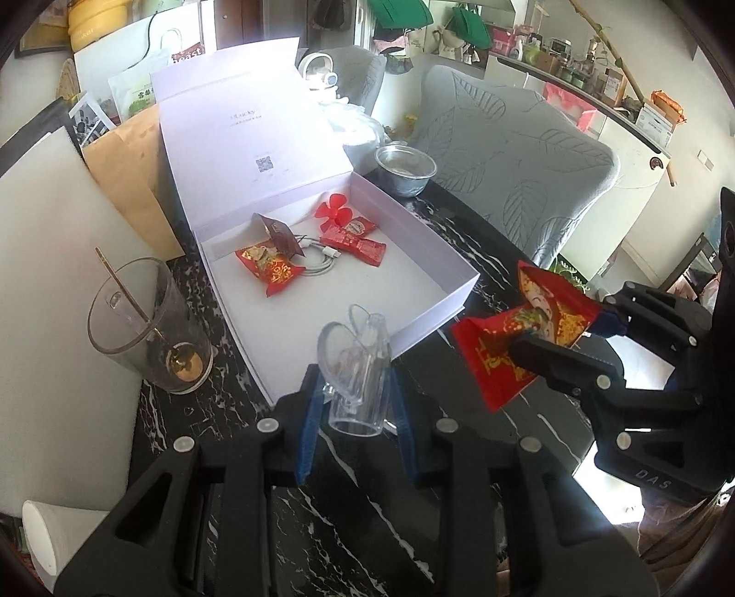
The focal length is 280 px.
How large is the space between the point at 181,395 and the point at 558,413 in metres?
0.391

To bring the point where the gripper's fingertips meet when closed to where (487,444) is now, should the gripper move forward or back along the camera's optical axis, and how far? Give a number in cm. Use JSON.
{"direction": "back", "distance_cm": 6.0}

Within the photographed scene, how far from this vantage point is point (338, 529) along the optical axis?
0.168 meters

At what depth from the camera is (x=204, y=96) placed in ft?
0.913

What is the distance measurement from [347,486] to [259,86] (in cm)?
49.5

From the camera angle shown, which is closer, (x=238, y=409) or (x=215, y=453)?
(x=215, y=453)

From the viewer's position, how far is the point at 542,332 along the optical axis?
0.110 m

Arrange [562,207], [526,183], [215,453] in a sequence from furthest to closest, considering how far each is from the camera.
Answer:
[526,183], [562,207], [215,453]

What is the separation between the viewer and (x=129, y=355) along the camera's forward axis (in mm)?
142

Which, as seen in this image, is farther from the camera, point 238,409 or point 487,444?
point 238,409

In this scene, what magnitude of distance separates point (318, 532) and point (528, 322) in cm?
21.6

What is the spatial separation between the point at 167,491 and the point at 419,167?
0.492m

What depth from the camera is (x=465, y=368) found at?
0.261 m

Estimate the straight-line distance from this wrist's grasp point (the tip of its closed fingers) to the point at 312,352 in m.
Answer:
0.141

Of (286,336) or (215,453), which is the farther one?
(286,336)

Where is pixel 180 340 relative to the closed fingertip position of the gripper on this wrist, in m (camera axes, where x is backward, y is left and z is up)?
(-0.053, 0.136, 0.000)

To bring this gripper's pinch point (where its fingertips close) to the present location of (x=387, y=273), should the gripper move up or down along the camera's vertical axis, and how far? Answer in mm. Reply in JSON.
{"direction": "up", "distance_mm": 60}

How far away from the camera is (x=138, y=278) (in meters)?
0.186

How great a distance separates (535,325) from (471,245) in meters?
0.282

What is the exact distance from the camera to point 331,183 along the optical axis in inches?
13.91

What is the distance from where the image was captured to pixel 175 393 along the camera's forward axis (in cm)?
22.2

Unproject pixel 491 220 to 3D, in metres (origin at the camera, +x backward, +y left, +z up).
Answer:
(-0.498, -0.264, 0.148)

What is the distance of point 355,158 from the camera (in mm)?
387

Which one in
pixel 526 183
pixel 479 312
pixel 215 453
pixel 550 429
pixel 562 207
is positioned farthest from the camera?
pixel 526 183

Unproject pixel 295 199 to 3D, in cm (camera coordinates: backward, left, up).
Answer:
(-33.8, 7.9, 12.1)

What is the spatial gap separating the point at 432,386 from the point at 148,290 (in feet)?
0.899

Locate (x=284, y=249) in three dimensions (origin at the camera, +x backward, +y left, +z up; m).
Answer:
(-0.294, 0.079, 0.050)
